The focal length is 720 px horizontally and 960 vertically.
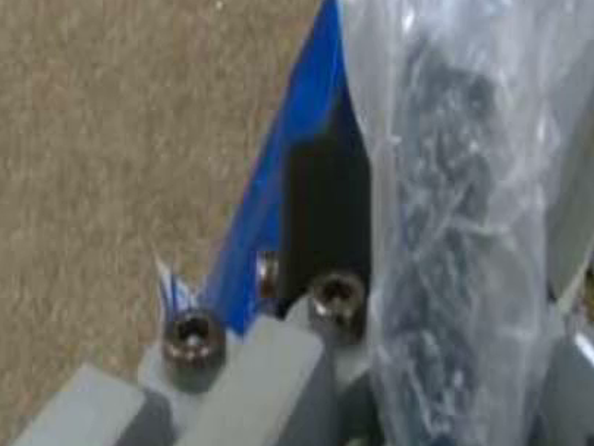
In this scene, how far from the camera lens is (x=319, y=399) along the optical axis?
3.52 inches

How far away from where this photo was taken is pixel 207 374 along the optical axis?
0.311ft

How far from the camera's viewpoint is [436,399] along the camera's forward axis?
92 millimetres

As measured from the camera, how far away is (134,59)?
0.394 meters

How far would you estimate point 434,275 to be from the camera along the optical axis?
0.092 meters

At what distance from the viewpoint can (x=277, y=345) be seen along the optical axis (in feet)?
0.293

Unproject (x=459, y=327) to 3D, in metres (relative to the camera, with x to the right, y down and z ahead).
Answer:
(0.021, 0.010, 0.092)

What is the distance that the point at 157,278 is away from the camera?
37.0 centimetres

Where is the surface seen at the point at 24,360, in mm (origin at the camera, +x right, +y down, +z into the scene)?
(-132, 49, 357)

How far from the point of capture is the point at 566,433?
0.090 metres

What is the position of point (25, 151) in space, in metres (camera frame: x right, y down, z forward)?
(-0.142, -0.028, 0.377)

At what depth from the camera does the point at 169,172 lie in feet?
1.256
